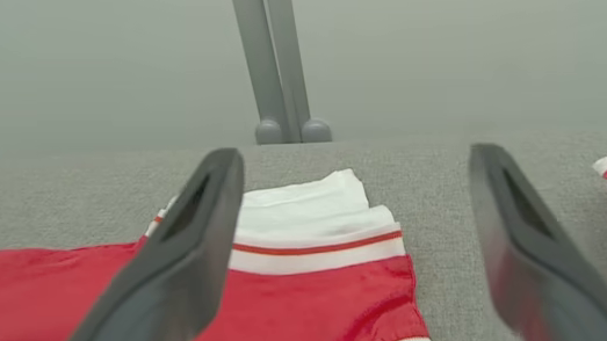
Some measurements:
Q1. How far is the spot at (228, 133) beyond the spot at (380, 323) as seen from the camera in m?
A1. 0.548

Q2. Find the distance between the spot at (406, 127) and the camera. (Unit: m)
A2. 0.761

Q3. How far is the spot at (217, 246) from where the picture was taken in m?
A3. 0.095

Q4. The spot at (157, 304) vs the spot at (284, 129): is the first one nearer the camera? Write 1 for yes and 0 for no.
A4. 1

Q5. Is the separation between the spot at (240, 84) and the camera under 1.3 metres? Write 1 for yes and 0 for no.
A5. 1

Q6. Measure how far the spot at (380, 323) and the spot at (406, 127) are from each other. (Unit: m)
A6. 0.508

